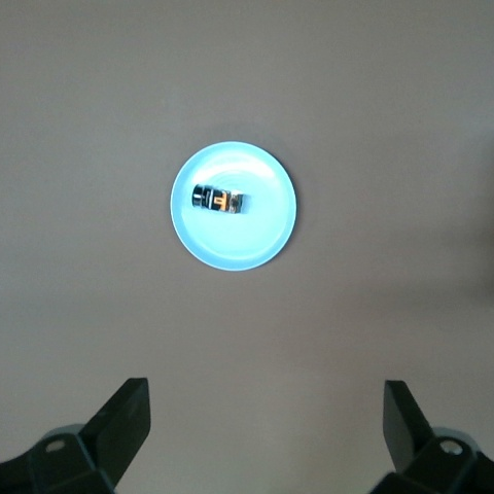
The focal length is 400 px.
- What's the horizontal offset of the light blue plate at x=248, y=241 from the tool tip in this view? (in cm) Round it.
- Left by 5 centimetres
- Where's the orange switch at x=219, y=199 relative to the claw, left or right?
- Left
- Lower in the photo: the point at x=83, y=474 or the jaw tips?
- The point at x=83, y=474
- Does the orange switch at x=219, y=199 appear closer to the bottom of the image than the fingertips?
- No
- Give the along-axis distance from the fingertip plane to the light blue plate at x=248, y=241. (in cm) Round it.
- About 43 centimetres
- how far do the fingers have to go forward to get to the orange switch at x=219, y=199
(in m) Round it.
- About 0.40 metres
